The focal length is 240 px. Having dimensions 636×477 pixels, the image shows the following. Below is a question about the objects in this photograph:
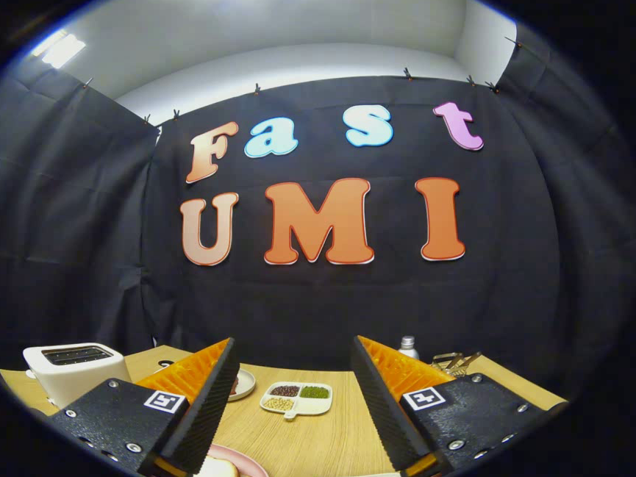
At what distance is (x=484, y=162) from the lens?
0.785 metres

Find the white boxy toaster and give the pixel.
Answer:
(76, 373)

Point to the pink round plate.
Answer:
(254, 470)

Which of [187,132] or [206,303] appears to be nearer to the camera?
[206,303]

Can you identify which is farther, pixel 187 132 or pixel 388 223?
pixel 187 132

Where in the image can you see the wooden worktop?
(296, 439)

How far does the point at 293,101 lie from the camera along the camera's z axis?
1.001m

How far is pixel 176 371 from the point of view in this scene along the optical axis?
0.284 ft

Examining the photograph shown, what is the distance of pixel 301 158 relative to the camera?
0.886m

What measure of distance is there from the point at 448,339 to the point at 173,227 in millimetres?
1228

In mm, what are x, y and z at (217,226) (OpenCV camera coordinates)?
(-396, -58, 894)

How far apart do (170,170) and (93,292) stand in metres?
0.805

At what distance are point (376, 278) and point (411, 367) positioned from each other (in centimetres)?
64.6

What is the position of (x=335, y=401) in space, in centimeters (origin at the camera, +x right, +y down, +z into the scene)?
(5.0, 41.6, 41.9)

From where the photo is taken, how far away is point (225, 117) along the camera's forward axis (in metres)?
1.057

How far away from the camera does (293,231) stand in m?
0.809

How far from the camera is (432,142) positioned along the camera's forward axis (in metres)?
0.833

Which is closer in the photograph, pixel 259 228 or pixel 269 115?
pixel 259 228

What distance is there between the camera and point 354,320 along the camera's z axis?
2.325 feet

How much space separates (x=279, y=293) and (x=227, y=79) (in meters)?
1.708
